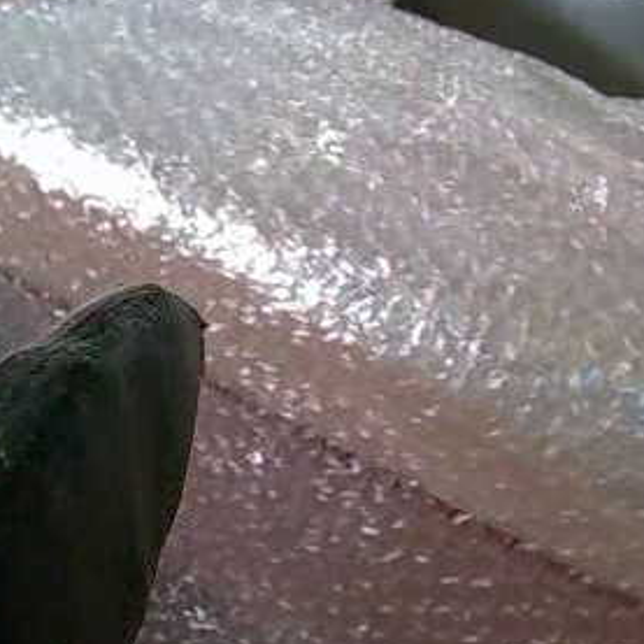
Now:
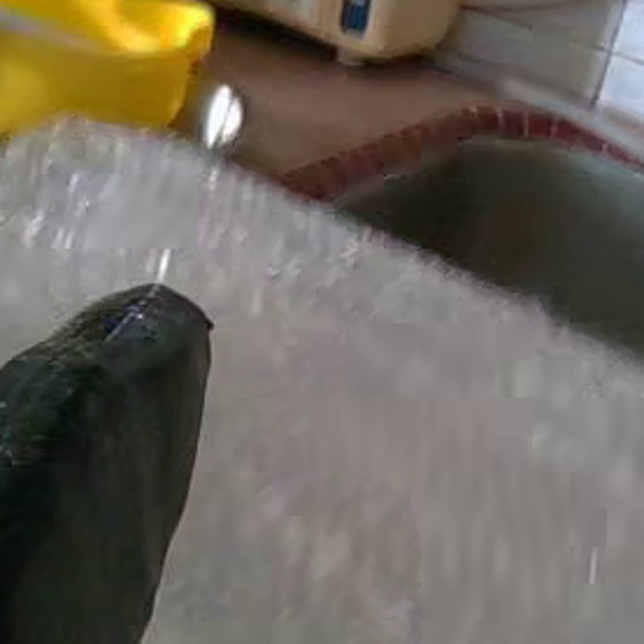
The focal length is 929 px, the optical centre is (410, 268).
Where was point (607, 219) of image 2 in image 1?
[555, 19]
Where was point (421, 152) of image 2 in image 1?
out of view
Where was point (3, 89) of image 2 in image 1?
out of view
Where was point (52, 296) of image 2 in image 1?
[66, 4]
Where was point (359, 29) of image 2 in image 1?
out of view
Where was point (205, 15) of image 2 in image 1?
out of view
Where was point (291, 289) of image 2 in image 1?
out of view
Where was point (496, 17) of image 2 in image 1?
out of view
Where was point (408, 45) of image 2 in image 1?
out of view
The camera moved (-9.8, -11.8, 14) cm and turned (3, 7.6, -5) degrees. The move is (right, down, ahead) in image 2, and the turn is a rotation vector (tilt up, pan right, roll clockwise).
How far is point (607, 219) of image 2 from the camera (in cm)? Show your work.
Same point in image 1: (555, 19)
Lens distortion: small
Corrected for the turn = (555, 19) rotated by (-3, -7.6, 5) degrees = (448, 81)
Shift in x = 448 - 607 = -159 px
Pixels from centre = 448 - 410 = 38 px
Depth = (focal length * move right - pixels from centre * move ahead) / shift = (929 * (-9.8) - 38 * 14) / (-159) = (-9104.2 - 532) / (-159) = -9636.2 / (-159) = 60.6 cm
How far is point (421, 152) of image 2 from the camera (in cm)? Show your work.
Same point in image 1: out of view, so can't triangulate
Estimated depth ≈ 53.2 cm
